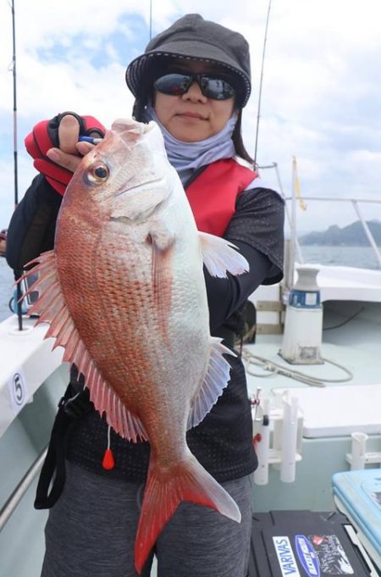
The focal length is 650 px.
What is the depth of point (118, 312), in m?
0.918
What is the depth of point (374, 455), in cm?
181.9
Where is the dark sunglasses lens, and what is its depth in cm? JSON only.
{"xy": [173, 84], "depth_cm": 114.7}
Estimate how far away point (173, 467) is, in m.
0.973
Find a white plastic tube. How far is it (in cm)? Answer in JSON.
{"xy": [289, 440], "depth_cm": 173.1}
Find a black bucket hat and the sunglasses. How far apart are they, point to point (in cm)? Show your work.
Black bucket hat: at (194, 48), depth ≈ 112.2 cm
Sunglasses: at (188, 80), depth ≈ 114.5 cm
Offset in the image plane ≈ 4.8 cm
Depth offset = 114.5 - 112.2 = 2.3 cm
Distance = √(offset in the image plane² + depth offset²) = √(4.8² + 2.3²) = 5.3 cm
